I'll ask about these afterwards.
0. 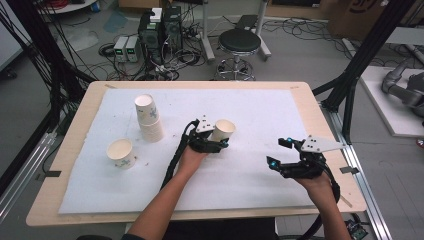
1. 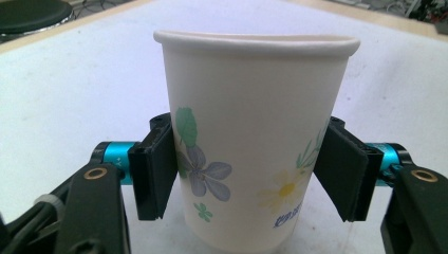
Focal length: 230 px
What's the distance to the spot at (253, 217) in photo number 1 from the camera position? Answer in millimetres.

74 millimeters.

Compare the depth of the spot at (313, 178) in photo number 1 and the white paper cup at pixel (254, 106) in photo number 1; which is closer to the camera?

The white paper cup at pixel (254, 106) in photo number 1.

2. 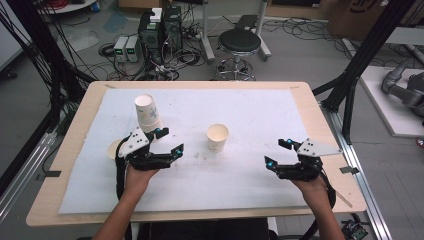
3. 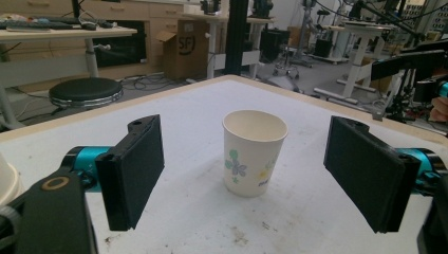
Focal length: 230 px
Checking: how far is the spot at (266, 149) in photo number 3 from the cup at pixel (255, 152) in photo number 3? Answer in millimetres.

12 millimeters.

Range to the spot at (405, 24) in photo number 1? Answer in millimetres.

335 millimeters.

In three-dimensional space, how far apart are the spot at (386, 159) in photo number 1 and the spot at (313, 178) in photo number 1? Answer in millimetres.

74 millimeters.

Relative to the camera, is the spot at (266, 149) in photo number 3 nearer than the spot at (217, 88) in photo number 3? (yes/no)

Yes.

